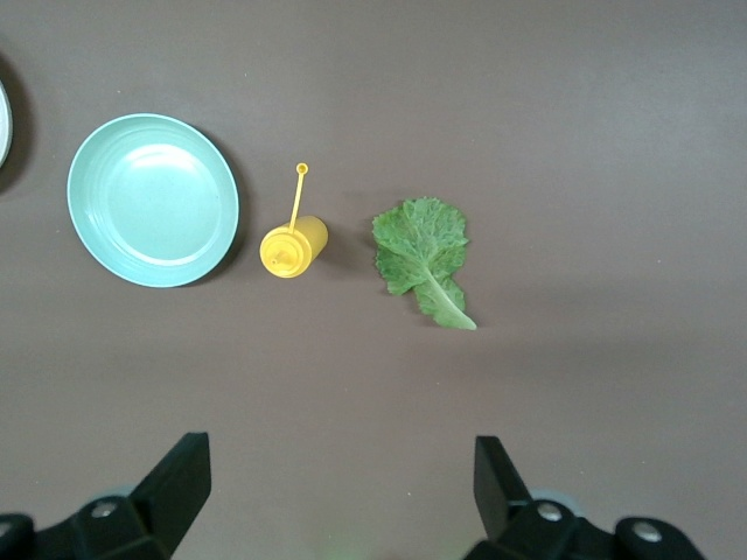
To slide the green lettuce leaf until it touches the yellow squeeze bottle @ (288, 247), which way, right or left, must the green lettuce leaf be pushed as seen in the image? Left
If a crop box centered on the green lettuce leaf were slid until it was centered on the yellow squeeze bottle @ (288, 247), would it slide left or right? Left
